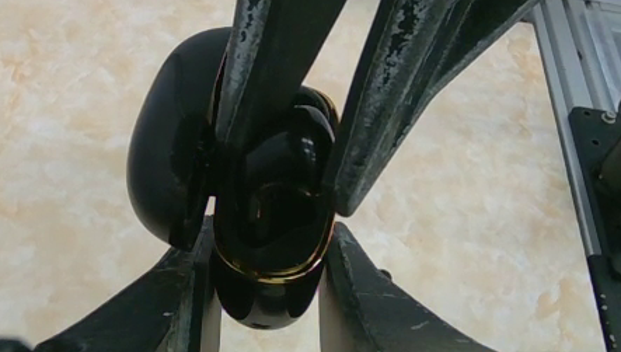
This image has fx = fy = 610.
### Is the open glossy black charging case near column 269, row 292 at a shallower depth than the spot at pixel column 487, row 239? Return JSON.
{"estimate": true}

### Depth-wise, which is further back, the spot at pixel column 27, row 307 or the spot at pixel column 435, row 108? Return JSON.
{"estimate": "spot at pixel column 435, row 108"}

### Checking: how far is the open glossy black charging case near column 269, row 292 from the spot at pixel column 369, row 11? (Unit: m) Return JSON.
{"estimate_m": 0.633}

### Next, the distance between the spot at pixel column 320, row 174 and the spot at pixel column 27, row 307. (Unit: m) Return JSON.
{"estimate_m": 0.383}

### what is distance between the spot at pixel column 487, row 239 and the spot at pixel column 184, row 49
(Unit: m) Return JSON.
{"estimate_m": 0.445}

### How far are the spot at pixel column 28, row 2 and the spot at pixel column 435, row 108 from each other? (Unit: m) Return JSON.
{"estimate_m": 0.441}

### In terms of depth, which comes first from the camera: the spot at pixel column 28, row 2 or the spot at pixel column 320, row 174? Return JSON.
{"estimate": "spot at pixel column 320, row 174"}

